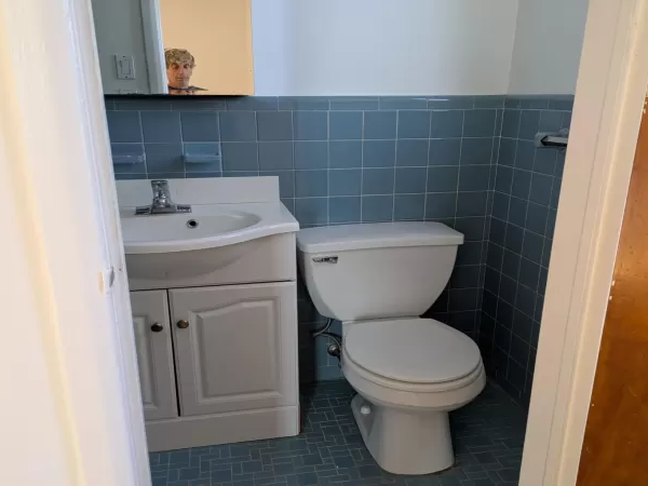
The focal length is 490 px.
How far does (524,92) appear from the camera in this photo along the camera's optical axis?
173 centimetres

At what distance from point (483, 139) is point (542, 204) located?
35cm

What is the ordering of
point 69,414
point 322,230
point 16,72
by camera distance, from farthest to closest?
point 322,230
point 69,414
point 16,72

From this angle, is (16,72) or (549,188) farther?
(549,188)

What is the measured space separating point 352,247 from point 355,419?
0.67 m

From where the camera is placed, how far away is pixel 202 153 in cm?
166

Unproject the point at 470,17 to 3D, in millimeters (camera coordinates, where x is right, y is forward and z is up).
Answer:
(511, 1725, 788)

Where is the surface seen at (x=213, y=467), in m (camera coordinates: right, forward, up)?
(-0.36, 1.59, -0.73)

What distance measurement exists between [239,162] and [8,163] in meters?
1.26

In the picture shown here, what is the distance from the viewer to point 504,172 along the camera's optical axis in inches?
73.3

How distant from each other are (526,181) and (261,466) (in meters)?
1.32

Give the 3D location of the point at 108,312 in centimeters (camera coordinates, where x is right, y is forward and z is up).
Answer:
(-27, 61, -9)

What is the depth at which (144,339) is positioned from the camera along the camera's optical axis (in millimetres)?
1478

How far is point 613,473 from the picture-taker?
79 centimetres

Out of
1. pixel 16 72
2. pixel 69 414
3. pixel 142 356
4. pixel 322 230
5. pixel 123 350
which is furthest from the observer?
pixel 322 230

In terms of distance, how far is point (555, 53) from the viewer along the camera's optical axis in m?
1.58

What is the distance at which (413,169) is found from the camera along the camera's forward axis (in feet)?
6.06

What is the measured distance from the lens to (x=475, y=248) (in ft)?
6.56

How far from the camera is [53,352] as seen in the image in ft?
1.76

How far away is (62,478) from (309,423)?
4.23ft

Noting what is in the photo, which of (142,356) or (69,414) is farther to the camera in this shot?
(142,356)

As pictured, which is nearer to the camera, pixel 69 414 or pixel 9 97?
pixel 9 97

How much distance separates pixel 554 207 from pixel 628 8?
44.5 inches
